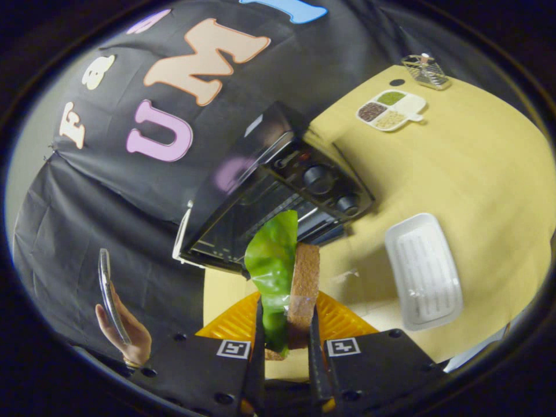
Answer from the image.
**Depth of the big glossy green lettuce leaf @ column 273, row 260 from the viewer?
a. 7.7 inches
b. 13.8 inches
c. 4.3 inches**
c.

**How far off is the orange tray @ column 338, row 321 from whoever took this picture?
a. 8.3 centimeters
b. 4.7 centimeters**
a.

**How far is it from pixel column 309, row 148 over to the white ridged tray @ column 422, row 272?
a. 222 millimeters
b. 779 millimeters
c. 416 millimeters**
a.

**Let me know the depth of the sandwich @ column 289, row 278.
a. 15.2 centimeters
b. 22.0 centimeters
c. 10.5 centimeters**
c.

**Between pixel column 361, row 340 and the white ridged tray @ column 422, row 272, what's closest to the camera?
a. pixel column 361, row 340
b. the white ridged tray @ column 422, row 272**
a.

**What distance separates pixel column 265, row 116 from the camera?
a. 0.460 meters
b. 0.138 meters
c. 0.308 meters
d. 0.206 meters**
c.

